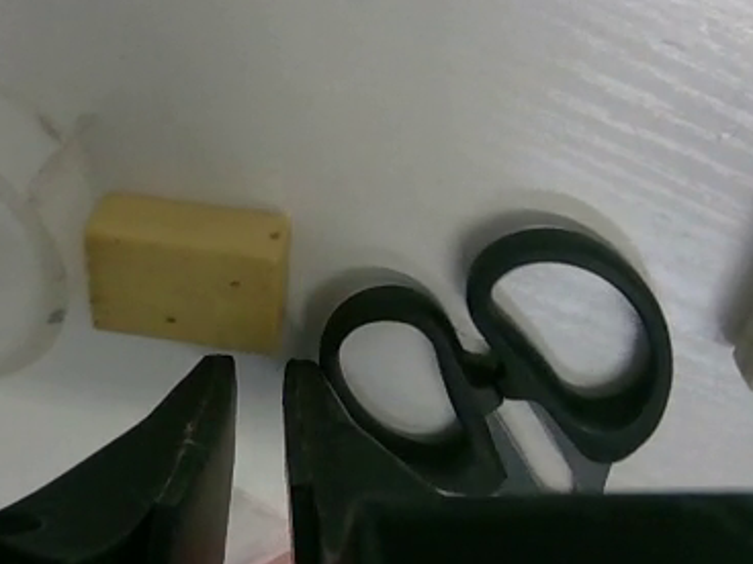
- Lateral offset, tool tip to the scissors at 602,426? Use cm. Tell me briefly.
- 6.2 cm right, roughly.
